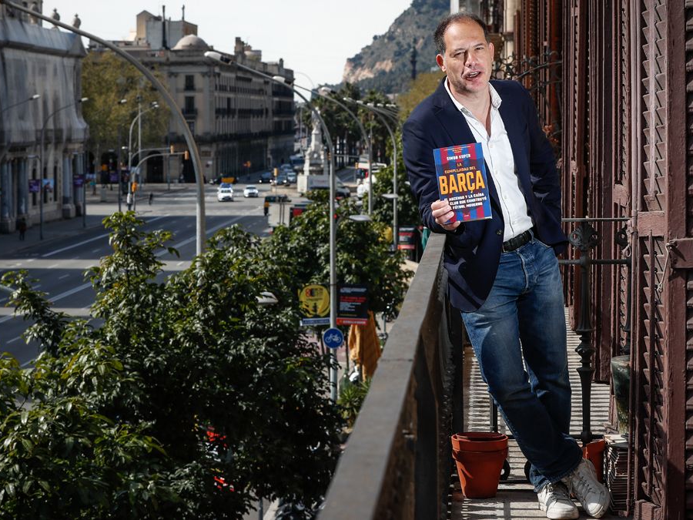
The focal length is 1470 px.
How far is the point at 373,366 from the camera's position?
1301 inches

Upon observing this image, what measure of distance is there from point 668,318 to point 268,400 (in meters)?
10.6

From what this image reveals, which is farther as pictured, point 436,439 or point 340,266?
point 340,266

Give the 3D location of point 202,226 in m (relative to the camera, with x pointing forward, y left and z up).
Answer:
(21.78, 2.14, 0.49)

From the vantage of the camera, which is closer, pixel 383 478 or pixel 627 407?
pixel 383 478

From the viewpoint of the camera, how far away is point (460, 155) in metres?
5.63

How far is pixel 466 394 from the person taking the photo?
10722mm

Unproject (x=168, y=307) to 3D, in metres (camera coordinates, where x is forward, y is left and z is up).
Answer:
(19.35, 2.35, -0.63)

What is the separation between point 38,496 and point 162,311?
610cm

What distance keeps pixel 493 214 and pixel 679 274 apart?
2247mm

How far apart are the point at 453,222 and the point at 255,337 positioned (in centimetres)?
1342

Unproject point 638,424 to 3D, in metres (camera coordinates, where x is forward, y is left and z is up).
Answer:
(8.46, -1.67, -0.94)

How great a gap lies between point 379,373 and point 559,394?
119 inches

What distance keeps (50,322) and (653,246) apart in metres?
12.3

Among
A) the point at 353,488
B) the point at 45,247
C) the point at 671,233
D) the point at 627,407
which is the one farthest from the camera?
the point at 45,247

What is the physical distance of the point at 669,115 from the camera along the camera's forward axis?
7843 millimetres

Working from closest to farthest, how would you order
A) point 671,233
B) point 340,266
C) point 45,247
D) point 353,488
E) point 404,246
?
point 353,488 < point 671,233 < point 340,266 < point 404,246 < point 45,247

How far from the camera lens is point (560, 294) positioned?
633 centimetres

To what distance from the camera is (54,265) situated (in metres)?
67.6

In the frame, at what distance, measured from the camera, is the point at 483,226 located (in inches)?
231

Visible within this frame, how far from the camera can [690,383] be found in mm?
7904

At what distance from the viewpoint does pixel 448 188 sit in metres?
5.65

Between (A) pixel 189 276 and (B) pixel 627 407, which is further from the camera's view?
(A) pixel 189 276
